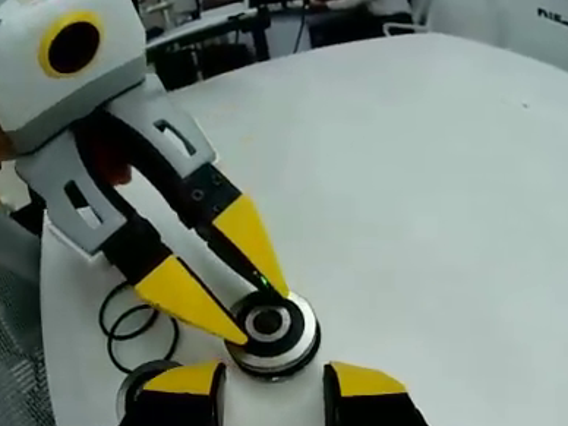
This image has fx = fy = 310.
<question>How much more distant than point [220, 359] is point [467, 145]? Tell me briefly.</question>
<answer>Subtracting the depth of point [220, 359] from that of point [467, 145] gives 12.2cm.</answer>
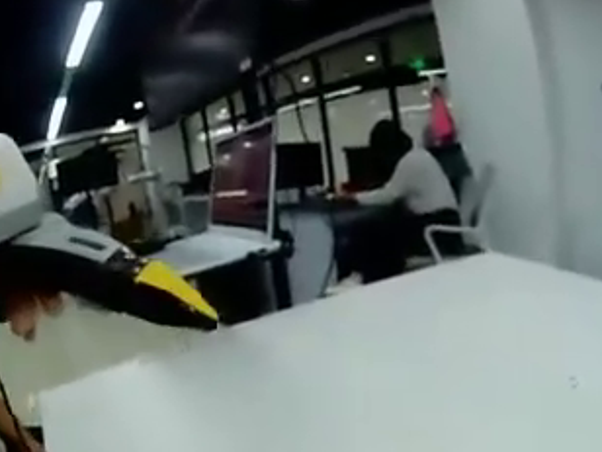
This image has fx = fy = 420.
<question>How much more distant than point [36, 241] is point [100, 184]? Tell me briefly.</question>
<answer>Subtracting the depth of point [36, 241] from that of point [100, 184] gives 332.6cm.</answer>
